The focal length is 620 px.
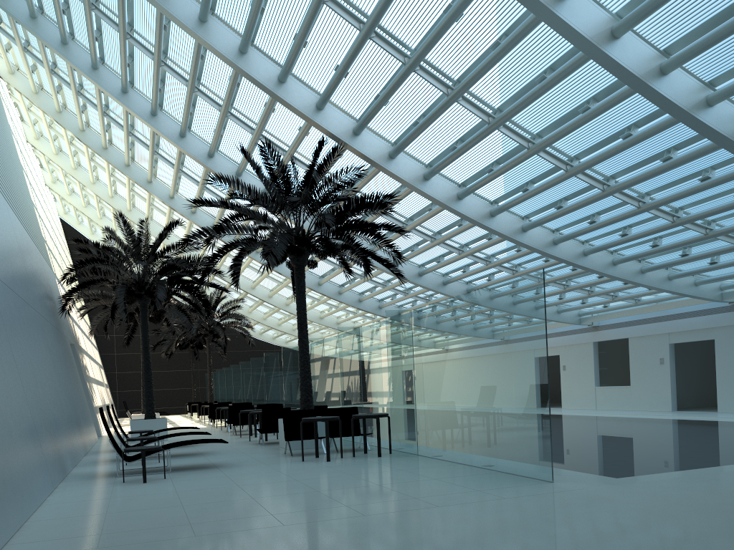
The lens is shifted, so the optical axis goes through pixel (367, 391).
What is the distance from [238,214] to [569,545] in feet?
38.8

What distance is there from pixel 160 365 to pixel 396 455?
34.0 metres

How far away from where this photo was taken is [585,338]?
24.5 metres

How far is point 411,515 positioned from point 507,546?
1.48m

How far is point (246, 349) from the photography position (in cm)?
4393

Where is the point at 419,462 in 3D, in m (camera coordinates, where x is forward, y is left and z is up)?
(10.25, -0.86, -1.18)

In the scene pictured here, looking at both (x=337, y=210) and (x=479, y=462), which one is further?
(x=337, y=210)

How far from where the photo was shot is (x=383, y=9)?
33.5ft

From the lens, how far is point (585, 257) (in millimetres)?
16194

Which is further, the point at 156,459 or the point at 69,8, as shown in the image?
the point at 69,8

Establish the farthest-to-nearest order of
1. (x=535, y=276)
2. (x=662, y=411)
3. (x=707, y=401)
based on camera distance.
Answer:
1. (x=707, y=401)
2. (x=662, y=411)
3. (x=535, y=276)

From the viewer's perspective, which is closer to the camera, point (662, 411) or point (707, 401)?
point (662, 411)

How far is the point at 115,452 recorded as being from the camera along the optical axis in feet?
48.6

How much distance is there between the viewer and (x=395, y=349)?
11.3 metres

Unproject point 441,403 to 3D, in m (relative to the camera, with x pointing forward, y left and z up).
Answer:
(10.40, -1.25, -0.21)

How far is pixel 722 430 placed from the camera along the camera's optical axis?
13829 millimetres

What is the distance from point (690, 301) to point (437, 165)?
32.2ft

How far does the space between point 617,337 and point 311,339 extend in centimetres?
1238

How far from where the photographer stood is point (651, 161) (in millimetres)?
11929

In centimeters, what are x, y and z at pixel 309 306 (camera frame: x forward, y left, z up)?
(3116, 288, 421)

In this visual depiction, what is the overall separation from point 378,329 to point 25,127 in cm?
2406

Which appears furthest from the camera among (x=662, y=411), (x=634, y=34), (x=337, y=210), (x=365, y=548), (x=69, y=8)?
(x=662, y=411)

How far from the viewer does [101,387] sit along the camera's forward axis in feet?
101
